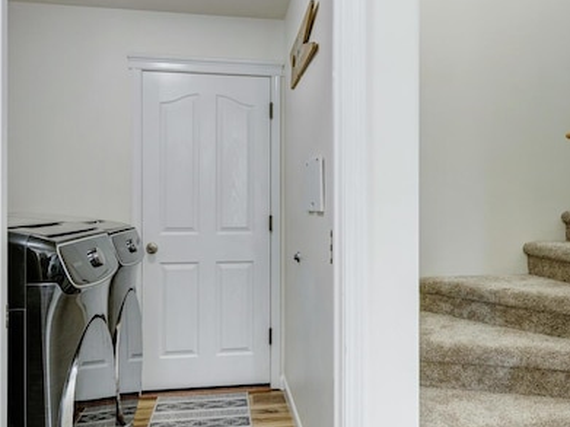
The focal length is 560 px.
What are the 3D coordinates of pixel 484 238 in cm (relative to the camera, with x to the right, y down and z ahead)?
(113, 14, 303)

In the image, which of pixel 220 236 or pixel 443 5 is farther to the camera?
pixel 220 236

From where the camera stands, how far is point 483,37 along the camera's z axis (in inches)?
120

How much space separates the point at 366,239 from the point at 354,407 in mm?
418

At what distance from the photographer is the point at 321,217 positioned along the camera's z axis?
220 cm

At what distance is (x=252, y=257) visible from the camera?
3.75 meters

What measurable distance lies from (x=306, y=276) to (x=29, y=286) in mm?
1404

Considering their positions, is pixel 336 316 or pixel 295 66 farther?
pixel 295 66

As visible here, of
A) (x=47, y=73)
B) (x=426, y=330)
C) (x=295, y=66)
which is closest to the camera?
(x=426, y=330)

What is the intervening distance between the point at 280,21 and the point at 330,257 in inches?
88.5

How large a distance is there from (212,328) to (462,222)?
177 cm

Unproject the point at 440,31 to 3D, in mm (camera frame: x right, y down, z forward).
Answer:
(875, -1022, 3020)

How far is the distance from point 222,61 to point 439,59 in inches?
56.1

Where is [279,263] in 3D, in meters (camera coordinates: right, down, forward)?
(-0.03, 0.33, 3.74)

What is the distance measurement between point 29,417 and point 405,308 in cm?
98

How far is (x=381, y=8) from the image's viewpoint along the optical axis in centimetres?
133

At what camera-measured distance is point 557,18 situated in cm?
306

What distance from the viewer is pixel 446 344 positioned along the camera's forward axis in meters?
2.17

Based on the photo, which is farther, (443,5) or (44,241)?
(443,5)

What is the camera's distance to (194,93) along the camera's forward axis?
367 cm

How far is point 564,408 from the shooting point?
1956mm

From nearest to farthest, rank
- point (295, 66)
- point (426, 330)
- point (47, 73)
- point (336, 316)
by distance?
point (336, 316), point (426, 330), point (295, 66), point (47, 73)

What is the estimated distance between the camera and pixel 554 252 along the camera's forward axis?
268 cm
